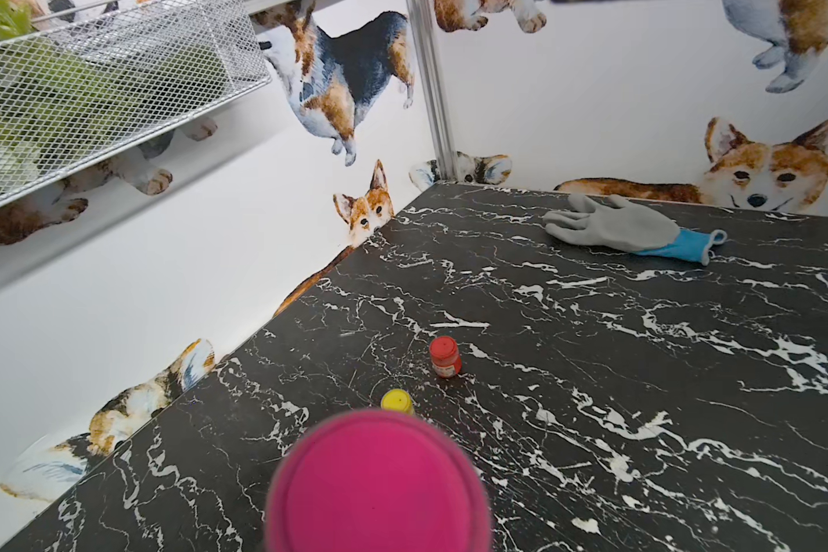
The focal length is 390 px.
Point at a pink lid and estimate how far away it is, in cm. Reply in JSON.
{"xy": [378, 514], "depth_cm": 6.1}
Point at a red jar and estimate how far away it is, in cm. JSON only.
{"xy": [445, 357], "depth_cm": 44.9}
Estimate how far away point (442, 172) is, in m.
0.951
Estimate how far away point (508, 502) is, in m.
0.345
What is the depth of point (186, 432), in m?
0.518
